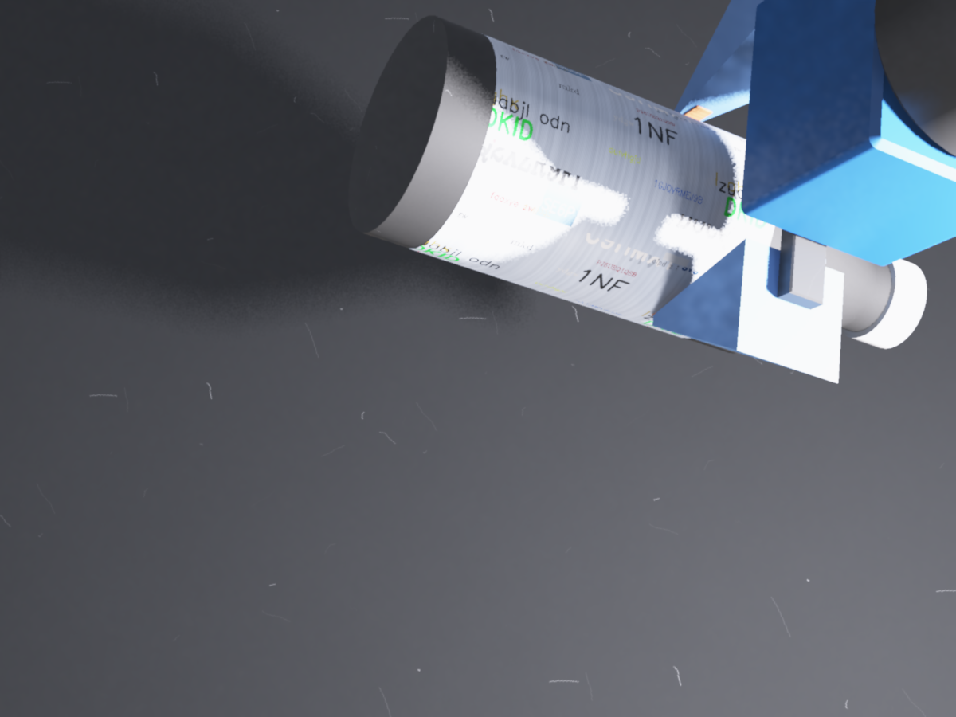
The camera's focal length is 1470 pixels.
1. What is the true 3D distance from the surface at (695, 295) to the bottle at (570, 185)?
~46 mm.
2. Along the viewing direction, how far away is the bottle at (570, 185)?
~405 mm.
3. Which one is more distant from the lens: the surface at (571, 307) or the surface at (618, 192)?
The surface at (571, 307).
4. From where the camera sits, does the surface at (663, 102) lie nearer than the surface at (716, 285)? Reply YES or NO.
NO.
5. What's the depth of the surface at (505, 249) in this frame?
~413 mm.
